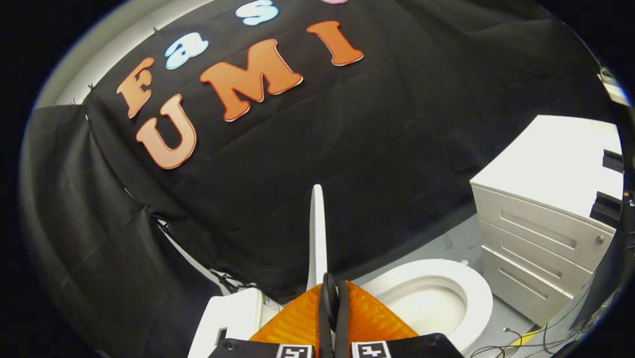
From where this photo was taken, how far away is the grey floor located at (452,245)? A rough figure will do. Its depth is about 48 inches.
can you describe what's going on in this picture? a gripper with orange fingers is pointing toward a white toilet with its lid up. a white drawer cabinet stands to the right, and a black cloth with colorful letters hangs behind everything. some cables are lying on the floor at the lower right.
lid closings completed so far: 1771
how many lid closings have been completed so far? 1771 lid closings have been completed so far.
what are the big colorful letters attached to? the letters are on the black cloth hanging at the back.
